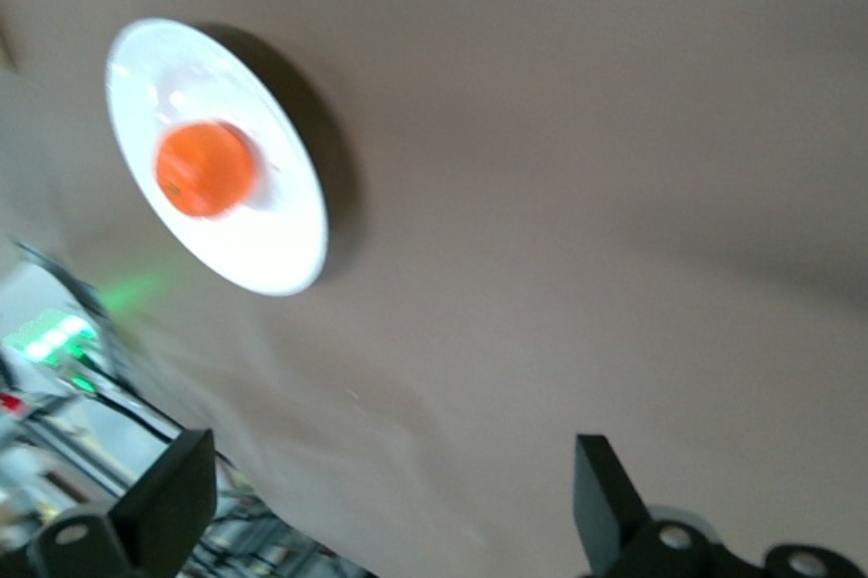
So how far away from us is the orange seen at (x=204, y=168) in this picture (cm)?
42.9 centimeters.
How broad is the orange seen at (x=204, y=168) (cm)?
7.3 centimeters.
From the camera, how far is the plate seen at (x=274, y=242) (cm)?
48.9 centimeters.
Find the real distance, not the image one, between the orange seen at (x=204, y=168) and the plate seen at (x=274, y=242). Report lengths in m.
0.087 meters.
